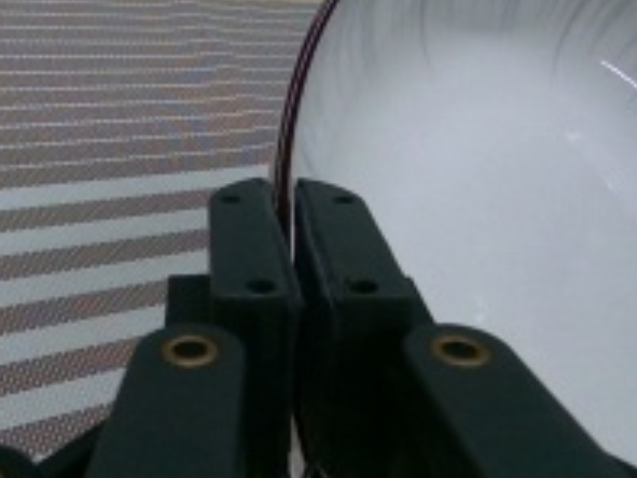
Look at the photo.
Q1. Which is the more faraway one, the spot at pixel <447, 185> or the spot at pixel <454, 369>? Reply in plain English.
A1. It's the spot at pixel <447, 185>.

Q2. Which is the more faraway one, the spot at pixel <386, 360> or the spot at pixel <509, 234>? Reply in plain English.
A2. It's the spot at pixel <509, 234>.

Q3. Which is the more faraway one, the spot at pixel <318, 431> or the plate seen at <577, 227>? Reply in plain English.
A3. It's the plate seen at <577, 227>.

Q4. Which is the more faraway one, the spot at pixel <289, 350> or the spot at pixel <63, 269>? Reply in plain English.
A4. It's the spot at pixel <63, 269>.

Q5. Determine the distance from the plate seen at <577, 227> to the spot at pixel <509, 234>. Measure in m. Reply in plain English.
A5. The distance is about 0.024 m.

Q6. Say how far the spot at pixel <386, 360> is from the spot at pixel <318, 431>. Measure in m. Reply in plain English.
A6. 0.011 m or so.

